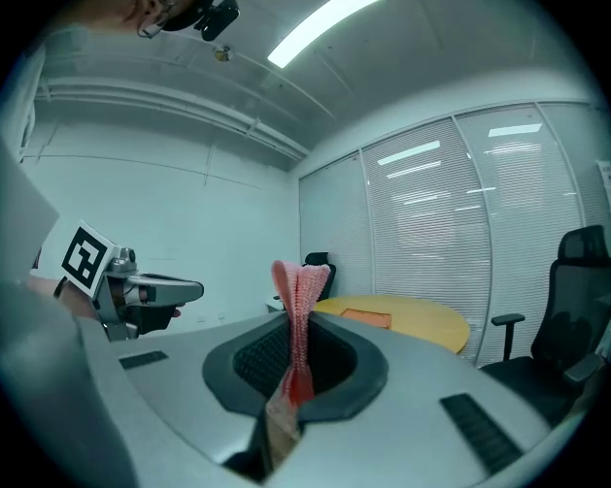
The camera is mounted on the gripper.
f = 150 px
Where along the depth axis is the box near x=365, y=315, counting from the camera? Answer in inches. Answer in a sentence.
Measured from the camera, the box near x=365, y=315 is 27.1 in away.

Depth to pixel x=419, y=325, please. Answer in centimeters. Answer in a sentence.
The range from the camera to pixel x=419, y=325 is 60.9 cm.

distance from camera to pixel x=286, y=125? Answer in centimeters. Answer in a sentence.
The camera sees pixel x=286, y=125 at a depth of 231.4 cm.

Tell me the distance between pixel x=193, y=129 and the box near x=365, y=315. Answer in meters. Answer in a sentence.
Between pixel x=193, y=129 and the box near x=365, y=315, the distance is 2.866 m.

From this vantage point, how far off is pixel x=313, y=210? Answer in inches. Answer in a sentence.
Relative to the camera, pixel x=313, y=210 sits at a depth of 84.9 in.

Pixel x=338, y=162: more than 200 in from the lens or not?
Nope.

